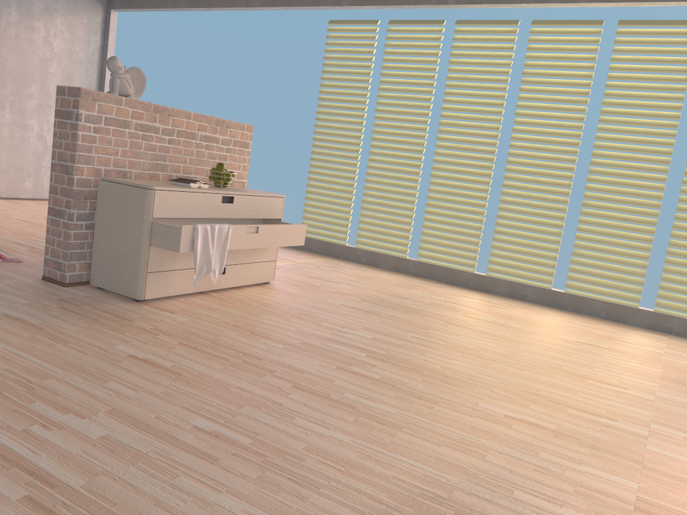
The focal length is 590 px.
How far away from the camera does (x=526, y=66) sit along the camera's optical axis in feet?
15.6

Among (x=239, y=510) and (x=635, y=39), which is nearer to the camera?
(x=239, y=510)

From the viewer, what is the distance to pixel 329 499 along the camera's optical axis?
151cm

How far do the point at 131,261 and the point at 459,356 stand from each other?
1751mm

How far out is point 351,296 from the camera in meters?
4.03

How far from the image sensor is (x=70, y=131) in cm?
312

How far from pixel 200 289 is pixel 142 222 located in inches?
23.2

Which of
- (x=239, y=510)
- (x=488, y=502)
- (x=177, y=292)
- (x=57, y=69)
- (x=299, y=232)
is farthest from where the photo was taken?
(x=57, y=69)

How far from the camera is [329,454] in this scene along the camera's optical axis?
1.75 metres

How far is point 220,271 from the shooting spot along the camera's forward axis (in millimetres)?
3256

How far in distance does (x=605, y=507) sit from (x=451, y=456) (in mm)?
446

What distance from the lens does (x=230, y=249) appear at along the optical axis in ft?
10.8

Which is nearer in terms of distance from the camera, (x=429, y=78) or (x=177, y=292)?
(x=177, y=292)

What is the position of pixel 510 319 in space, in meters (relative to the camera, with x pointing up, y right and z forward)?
(-0.42, 1.14, 4.04)

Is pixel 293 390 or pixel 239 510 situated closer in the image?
pixel 239 510

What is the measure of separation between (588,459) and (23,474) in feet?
5.52

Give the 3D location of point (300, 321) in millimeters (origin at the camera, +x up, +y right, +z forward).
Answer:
(-345, -229, 3200)

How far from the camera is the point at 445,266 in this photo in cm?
519

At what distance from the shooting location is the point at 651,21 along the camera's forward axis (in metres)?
4.32

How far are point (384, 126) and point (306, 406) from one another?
3780 millimetres

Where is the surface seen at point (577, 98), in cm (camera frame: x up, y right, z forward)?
(123, 181, 460)

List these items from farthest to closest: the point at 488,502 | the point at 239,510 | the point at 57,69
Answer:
the point at 57,69, the point at 488,502, the point at 239,510

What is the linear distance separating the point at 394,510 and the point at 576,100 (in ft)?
13.0
